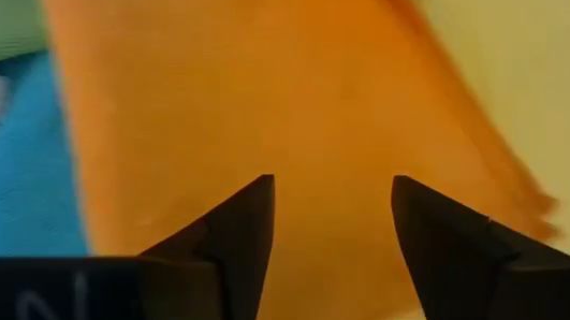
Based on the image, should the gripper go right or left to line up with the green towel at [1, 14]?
left
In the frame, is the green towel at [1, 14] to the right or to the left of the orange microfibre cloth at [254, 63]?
left
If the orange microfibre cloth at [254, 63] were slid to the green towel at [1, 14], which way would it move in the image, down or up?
up
